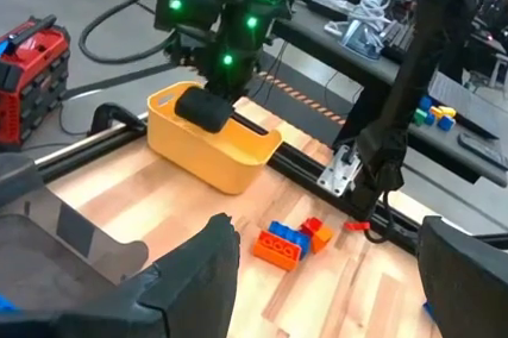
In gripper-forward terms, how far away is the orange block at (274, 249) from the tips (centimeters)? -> 36.6
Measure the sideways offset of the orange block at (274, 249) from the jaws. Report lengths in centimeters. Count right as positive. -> -4.0
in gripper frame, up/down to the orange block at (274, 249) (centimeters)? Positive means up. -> -23.5
